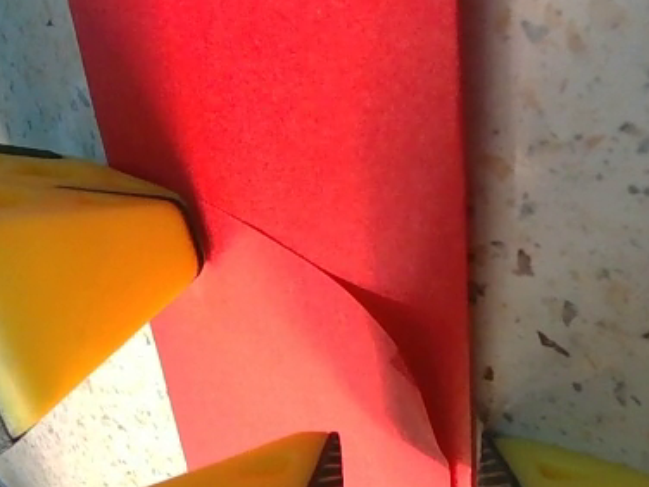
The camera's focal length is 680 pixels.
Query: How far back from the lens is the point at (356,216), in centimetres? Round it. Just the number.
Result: 9
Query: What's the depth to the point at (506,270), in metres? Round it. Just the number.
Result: 0.08
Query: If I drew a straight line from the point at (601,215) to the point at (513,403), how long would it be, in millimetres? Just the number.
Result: 31
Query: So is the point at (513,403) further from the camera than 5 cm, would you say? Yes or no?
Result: yes
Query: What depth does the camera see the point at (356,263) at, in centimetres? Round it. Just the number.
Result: 10
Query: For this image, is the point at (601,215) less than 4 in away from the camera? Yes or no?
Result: yes
